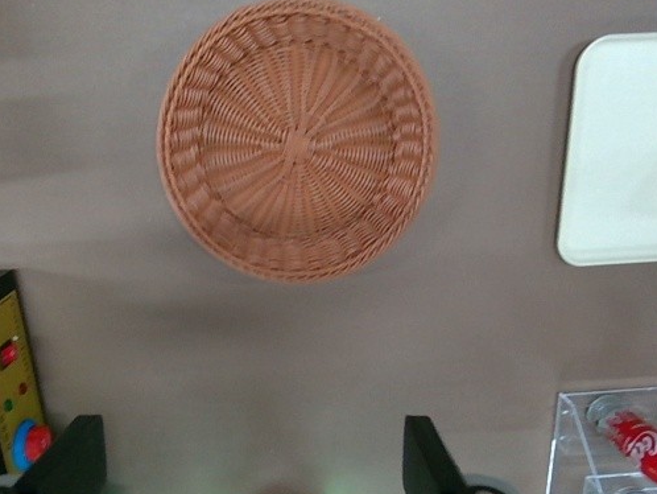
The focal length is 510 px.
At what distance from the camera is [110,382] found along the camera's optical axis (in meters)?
0.648

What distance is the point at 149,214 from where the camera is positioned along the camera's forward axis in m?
0.594

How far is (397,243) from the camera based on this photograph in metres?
0.634

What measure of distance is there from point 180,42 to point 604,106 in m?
0.485

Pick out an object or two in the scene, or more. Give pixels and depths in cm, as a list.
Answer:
- tray [629, 148]: 62.7 cm
- whole basket [297, 139]: 57.6 cm

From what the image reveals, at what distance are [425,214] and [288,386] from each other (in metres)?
0.285

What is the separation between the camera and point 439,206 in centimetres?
62.7

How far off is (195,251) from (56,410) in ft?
0.966

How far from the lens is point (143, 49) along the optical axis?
1.792 ft

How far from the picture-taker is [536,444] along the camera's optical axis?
2.417 ft

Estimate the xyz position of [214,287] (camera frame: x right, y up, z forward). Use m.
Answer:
(-0.142, -0.050, 0.626)

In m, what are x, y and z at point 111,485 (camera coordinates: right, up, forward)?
(-0.305, -0.335, 0.690)

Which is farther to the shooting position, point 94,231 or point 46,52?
point 94,231

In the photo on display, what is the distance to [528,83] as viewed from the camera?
0.598 metres

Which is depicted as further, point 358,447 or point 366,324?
point 358,447

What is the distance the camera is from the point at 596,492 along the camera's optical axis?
2.484 feet

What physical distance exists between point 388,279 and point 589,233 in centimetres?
25.3

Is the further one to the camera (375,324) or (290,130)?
(375,324)
